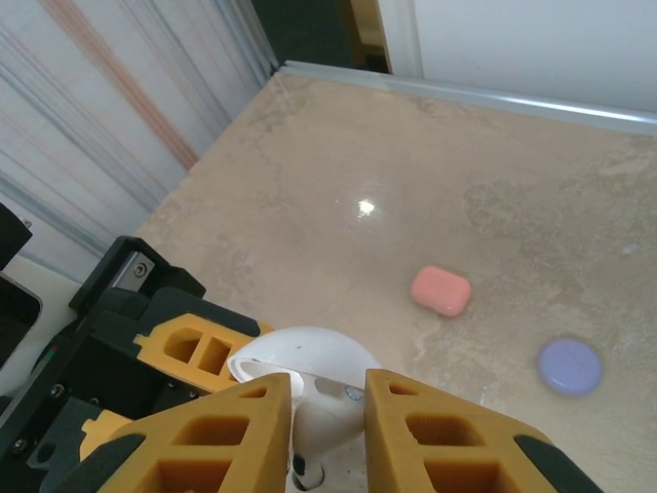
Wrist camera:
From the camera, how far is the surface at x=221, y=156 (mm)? 691 mm
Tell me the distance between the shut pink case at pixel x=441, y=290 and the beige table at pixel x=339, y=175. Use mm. 242 mm
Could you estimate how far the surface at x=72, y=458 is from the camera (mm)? 122 mm
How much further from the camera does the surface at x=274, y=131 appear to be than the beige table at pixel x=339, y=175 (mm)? 99 mm
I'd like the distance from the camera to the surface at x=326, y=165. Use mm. 601 mm
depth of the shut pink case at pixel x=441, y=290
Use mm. 424 mm
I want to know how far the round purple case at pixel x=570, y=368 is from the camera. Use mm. 350 mm
